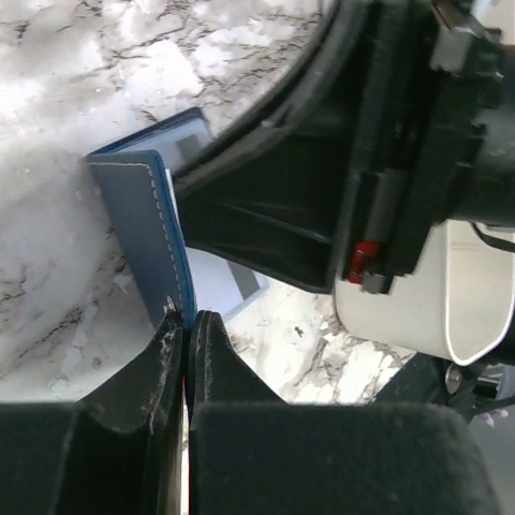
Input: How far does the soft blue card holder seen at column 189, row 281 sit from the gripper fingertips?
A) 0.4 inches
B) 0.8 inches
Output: B
